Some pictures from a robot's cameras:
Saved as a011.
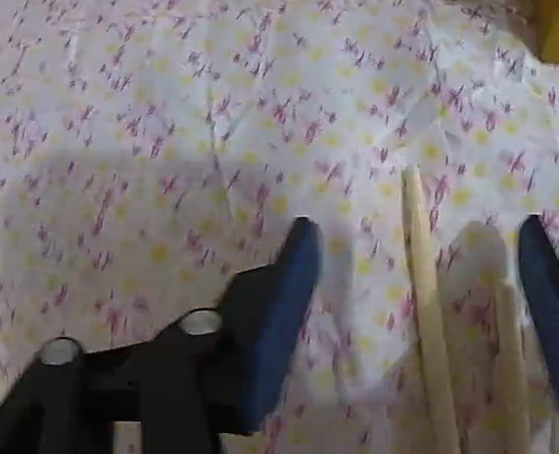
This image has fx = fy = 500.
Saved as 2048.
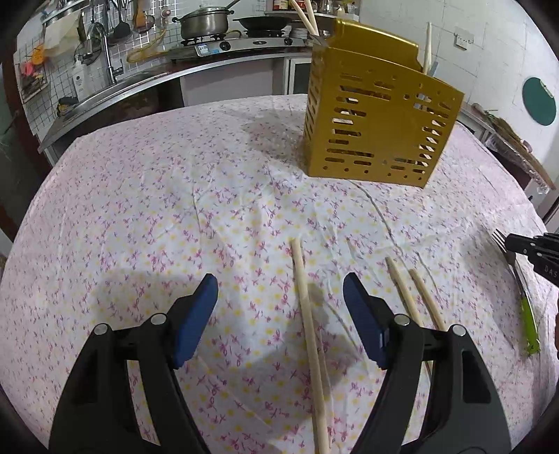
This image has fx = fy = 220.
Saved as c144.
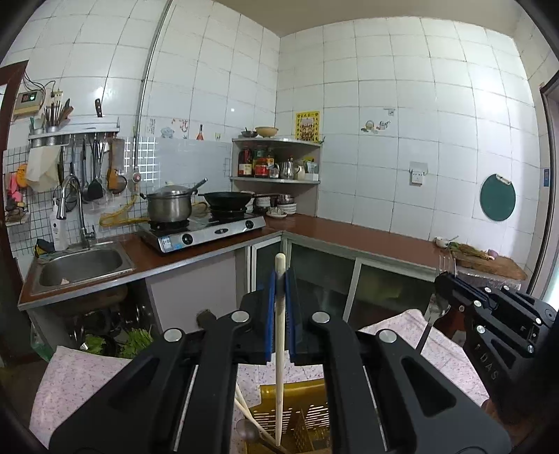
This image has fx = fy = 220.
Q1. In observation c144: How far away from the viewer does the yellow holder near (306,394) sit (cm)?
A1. Roughly 19.9 centimetres.

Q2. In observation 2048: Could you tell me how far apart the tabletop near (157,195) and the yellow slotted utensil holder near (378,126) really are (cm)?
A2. Roughly 22.2 centimetres.

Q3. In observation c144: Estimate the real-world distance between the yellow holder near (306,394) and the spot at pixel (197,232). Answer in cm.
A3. Roughly 93.8 centimetres.

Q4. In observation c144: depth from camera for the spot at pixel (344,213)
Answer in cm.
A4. Roughly 177.1 centimetres.

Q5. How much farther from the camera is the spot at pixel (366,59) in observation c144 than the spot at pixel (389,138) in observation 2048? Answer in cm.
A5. 118.3 centimetres.

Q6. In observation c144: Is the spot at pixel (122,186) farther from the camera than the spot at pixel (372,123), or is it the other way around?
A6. The spot at pixel (372,123).

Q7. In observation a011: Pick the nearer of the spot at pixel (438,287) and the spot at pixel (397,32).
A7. The spot at pixel (438,287).

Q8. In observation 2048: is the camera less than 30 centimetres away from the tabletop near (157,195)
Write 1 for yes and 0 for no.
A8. 1

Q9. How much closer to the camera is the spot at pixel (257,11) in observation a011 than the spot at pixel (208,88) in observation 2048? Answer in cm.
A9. 62.8 centimetres.

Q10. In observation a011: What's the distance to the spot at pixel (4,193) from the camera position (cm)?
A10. Roughly 16.8 centimetres.

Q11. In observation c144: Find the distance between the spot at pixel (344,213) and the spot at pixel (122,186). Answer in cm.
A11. Roughly 166.9 centimetres.

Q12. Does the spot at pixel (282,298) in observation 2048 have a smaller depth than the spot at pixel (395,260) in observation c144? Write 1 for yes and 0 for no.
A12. 1

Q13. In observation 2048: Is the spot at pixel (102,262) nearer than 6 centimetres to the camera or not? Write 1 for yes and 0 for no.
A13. 0

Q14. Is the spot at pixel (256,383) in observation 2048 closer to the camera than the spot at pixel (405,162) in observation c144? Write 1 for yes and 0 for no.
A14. 1

